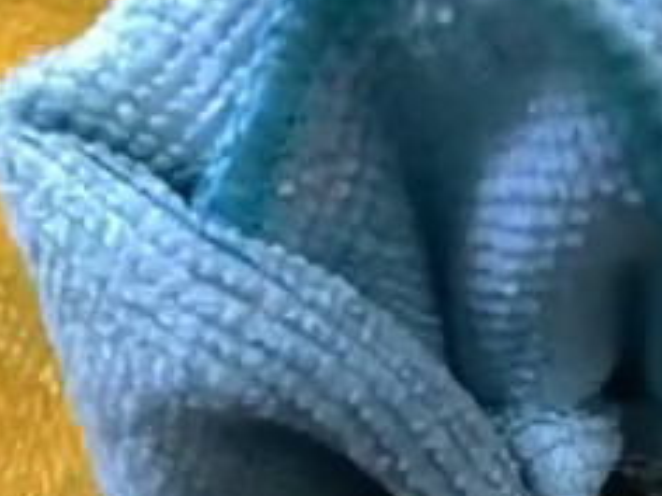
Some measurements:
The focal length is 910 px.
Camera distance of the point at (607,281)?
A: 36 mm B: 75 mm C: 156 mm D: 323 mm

B

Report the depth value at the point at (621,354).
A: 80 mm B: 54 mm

A

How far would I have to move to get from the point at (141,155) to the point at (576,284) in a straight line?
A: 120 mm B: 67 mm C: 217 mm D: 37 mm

D

